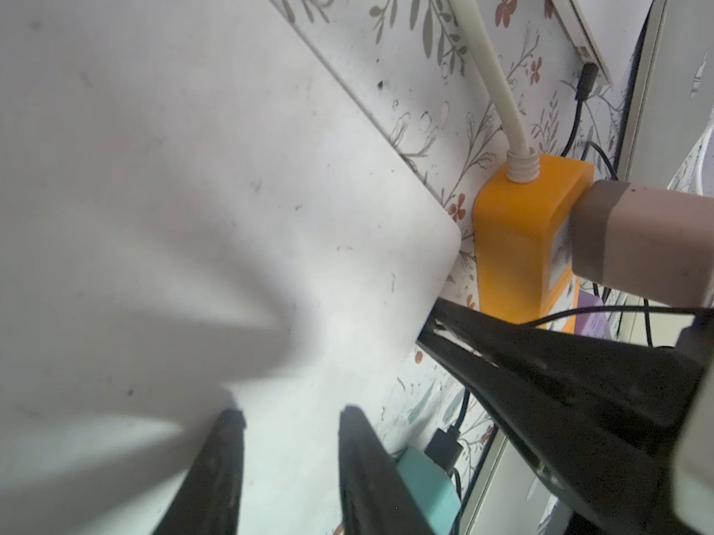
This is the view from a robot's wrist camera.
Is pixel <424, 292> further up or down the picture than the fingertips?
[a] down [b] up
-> [b] up
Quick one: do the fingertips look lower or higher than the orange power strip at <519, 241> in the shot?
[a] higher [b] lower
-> [b] lower
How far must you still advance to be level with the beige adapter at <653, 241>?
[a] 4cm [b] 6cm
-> [b] 6cm
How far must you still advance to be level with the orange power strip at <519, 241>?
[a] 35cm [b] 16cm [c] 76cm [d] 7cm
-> [d] 7cm
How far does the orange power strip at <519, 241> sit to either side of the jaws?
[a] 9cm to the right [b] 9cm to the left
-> [a] 9cm to the right
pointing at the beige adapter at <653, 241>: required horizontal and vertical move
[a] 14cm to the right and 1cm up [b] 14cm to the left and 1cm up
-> [a] 14cm to the right and 1cm up
